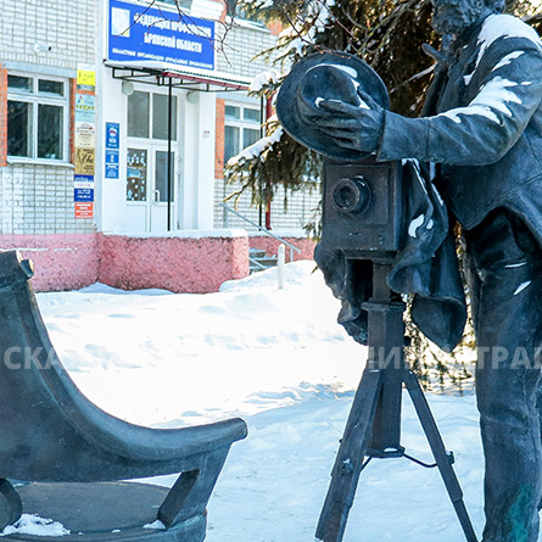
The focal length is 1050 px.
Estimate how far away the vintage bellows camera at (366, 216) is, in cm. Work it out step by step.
Edge pixels: (361, 162), (361, 258)
True span ≈ 29.9 cm
Span in the image = 258 - 162 = 96 px
Distance from the camera = focal length × true span / span in the image = 1050 × 29.9 / 96 = 327.0 cm
